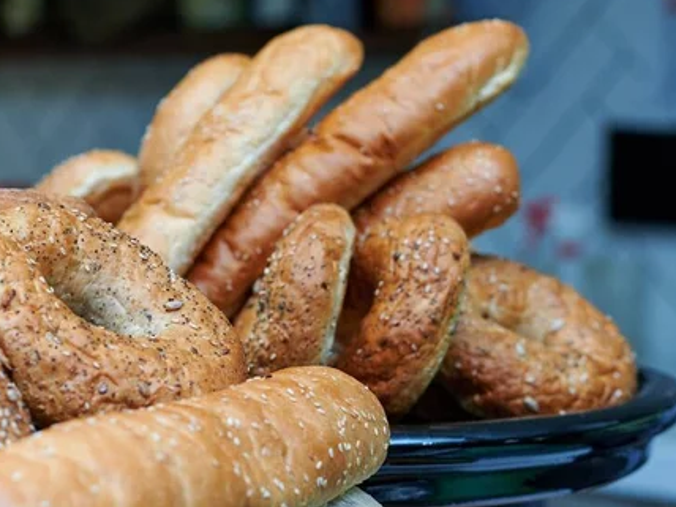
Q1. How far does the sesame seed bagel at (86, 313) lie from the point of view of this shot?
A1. 664 millimetres

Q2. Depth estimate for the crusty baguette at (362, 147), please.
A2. 821 millimetres

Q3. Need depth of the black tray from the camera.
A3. 703 millimetres

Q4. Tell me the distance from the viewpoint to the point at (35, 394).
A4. 610 millimetres

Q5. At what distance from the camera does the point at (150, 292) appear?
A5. 659 millimetres

